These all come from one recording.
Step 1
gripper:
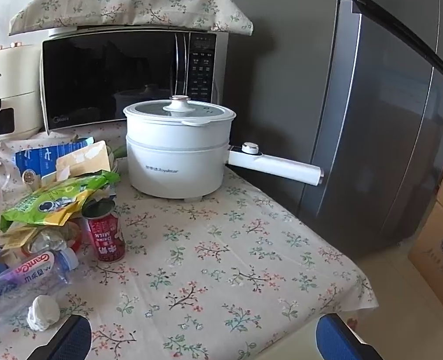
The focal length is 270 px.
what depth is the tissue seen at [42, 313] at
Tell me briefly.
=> 0.238 meters.
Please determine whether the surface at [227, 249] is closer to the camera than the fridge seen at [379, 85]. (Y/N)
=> Y
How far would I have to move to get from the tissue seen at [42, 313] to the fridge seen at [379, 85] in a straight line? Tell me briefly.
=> Estimated: 0.771 meters.
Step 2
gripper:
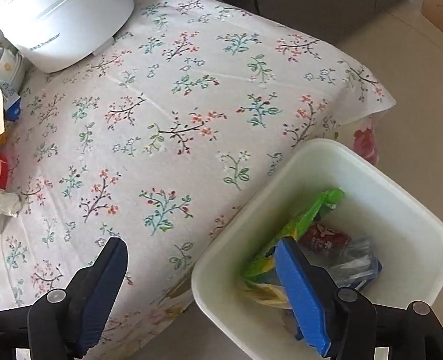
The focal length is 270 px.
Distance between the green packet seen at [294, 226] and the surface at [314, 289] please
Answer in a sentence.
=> My estimate is 0.242 meters.
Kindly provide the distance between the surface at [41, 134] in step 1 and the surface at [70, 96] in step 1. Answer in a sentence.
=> That's roughly 0.175 meters.
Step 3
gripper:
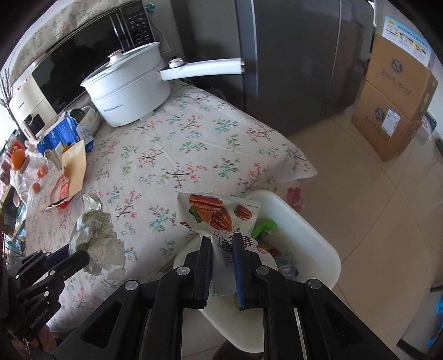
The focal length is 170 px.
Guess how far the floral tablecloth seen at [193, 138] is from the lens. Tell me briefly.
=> Depth: 0.316 meters.
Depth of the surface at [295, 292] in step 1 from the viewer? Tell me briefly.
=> Approximately 0.353 meters.
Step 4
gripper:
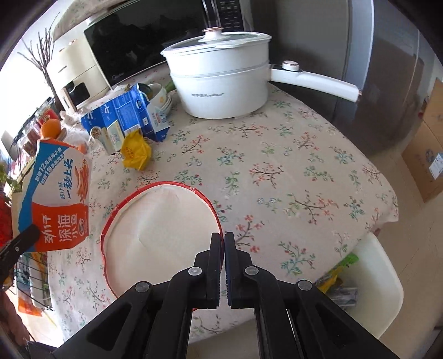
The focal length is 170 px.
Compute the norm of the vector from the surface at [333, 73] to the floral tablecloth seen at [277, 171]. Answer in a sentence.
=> It's about 0.376 meters.
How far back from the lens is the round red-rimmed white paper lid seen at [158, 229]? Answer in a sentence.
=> That's 0.136 meters.
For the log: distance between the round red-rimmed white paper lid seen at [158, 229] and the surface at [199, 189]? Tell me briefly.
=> Straight line: 0.140 meters.
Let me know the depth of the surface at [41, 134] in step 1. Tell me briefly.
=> 0.646 meters from the camera.
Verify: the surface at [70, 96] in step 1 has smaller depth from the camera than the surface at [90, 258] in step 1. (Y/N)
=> N
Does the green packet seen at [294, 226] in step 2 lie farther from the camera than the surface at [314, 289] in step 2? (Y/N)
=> Y
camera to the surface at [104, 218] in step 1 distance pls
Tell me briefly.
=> 0.336 meters, roughly.
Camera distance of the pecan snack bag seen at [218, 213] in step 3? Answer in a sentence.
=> The pecan snack bag seen at [218, 213] in step 3 sits about 0.144 meters away.
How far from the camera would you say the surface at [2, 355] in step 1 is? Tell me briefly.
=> Depth: 0.189 meters.
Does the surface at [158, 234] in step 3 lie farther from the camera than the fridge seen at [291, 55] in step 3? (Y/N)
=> N
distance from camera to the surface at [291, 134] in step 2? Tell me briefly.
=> Roughly 0.237 meters from the viewpoint.
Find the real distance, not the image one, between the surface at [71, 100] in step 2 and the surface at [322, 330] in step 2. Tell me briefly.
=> About 0.397 meters apart.
